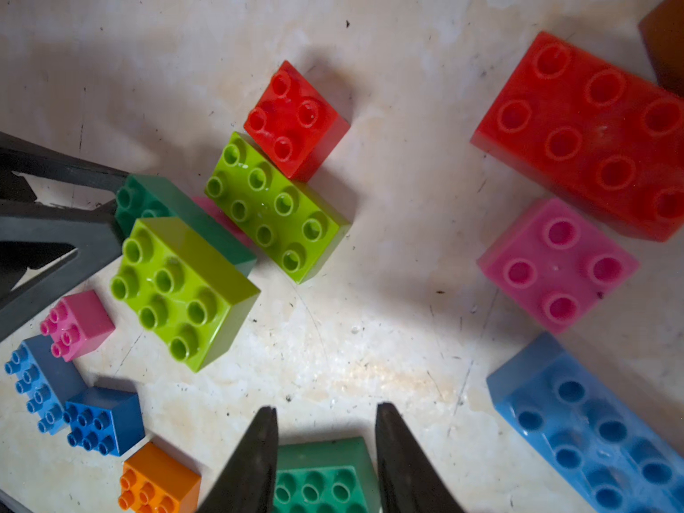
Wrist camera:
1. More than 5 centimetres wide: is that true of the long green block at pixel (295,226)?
no
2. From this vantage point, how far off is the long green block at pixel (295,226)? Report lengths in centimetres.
The depth is 12.9 centimetres.
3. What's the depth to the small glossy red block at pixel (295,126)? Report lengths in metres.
Maybe 0.124 metres.
